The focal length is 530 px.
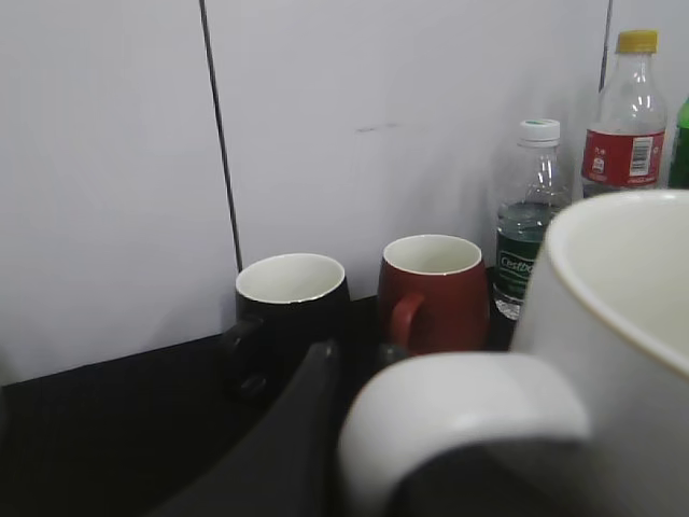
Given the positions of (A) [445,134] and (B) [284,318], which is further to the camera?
(A) [445,134]

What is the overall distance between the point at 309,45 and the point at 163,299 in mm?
257

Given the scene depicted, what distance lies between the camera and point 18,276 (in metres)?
0.429

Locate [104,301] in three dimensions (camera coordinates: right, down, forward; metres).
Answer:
(-0.206, 0.052, 0.458)

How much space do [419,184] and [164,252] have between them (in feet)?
0.823

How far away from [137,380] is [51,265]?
0.117m

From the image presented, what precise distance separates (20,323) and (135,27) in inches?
10.08

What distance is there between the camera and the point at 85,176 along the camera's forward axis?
42.3cm

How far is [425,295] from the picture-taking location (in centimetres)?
38.8

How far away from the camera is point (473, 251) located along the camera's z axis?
42.5 cm

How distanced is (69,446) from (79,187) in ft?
0.633

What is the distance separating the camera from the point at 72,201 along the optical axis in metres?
0.425

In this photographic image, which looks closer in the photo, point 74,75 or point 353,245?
point 74,75

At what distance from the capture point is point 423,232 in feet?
1.805

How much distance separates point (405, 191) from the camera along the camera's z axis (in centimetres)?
52.7

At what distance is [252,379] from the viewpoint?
375mm

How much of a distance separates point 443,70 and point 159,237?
0.300m

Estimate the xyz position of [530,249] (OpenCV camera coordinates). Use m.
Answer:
(0.156, 0.007, 0.446)

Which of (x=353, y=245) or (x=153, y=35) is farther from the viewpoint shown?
(x=353, y=245)

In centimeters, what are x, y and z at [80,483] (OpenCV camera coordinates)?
(-16.2, 14.9, 32.8)

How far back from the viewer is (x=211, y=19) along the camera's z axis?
0.417 m
